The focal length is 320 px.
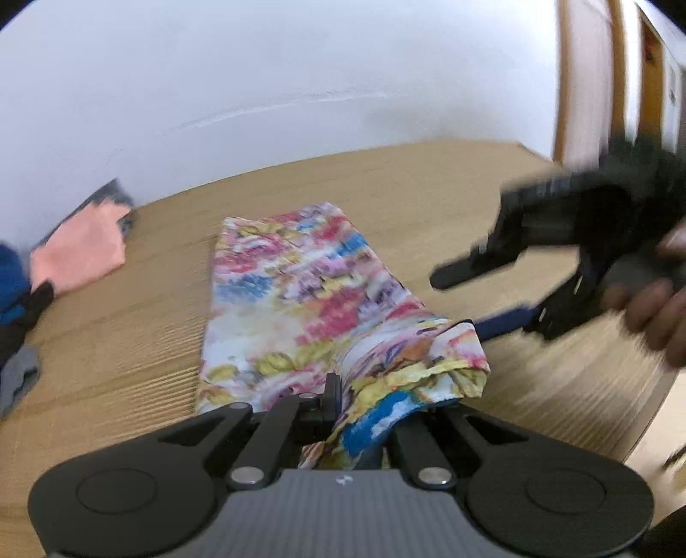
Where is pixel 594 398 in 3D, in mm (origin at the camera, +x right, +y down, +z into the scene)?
(230, 92, 220)

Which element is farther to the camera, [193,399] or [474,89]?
[474,89]

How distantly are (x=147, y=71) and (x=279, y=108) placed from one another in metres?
0.333

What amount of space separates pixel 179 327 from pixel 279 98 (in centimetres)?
57.9

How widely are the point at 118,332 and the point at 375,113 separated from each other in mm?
760

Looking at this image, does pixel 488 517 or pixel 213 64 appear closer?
pixel 488 517

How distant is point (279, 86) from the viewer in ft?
2.018

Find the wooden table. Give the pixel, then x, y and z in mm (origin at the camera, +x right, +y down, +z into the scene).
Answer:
(128, 344), at (-266, 56, 326)

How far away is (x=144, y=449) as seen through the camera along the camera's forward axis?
2.38 inches

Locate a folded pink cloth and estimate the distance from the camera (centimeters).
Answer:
[81, 252], 42.3 centimeters

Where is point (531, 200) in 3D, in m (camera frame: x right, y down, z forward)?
(0.082, -0.043, 0.119)

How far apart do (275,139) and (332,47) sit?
0.911 ft

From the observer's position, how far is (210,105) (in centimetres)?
57.7

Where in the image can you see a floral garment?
[300, 292]

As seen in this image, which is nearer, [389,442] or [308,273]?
[389,442]

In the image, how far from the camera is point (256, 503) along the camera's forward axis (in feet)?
0.163

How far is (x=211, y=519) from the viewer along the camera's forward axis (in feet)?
0.147

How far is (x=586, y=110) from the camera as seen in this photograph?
0.949m

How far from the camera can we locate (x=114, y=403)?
25.9 cm

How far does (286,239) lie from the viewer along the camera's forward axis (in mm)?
398
